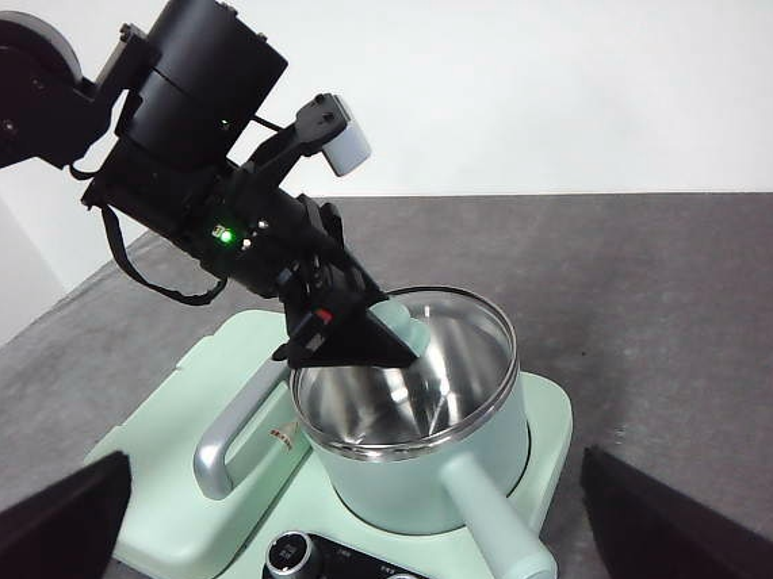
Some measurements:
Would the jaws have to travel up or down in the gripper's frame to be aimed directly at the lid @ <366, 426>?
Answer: Down.
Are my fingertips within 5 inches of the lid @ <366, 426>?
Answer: No.
